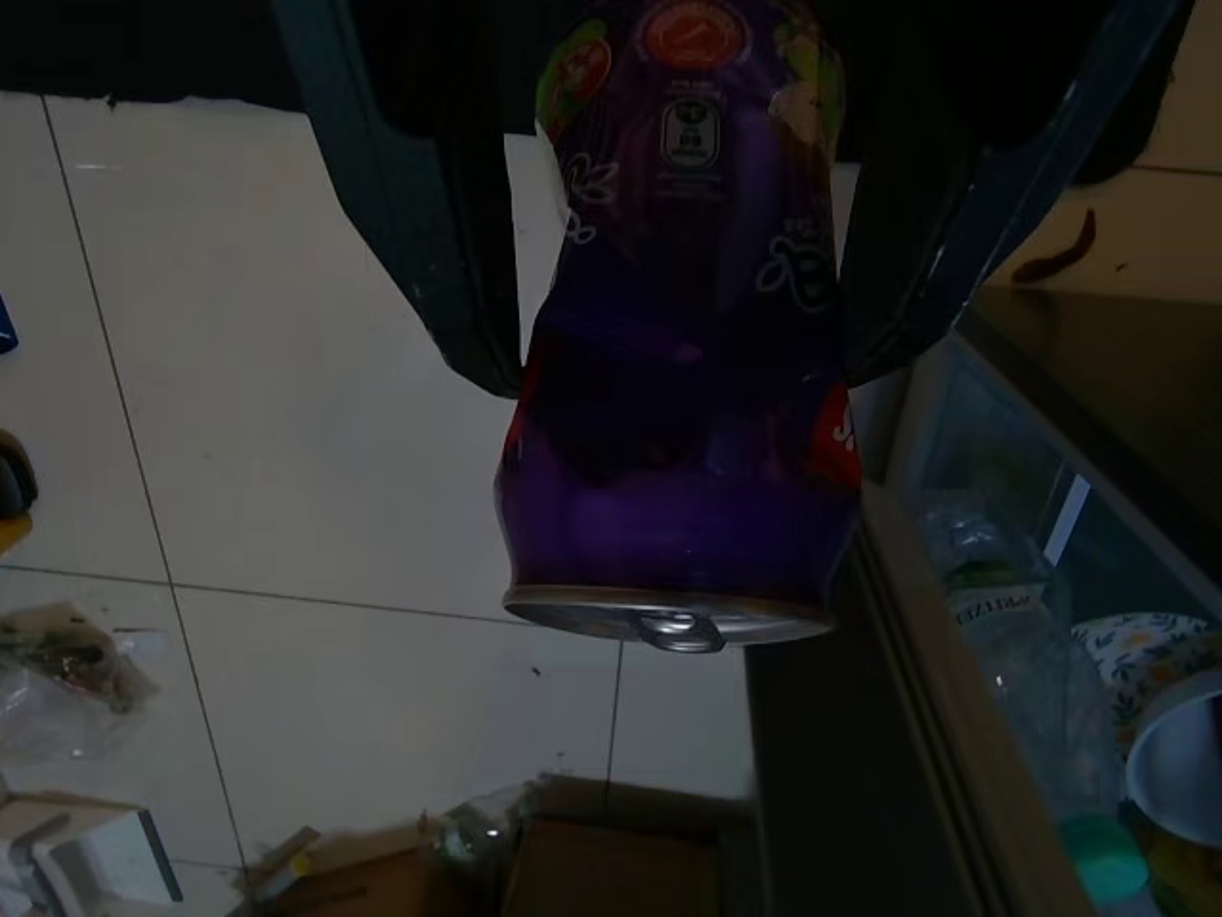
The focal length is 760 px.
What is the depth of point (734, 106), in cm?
9.8
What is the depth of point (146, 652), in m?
0.86
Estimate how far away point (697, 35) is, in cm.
9.9
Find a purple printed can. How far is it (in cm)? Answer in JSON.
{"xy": [680, 472], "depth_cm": 8.4}
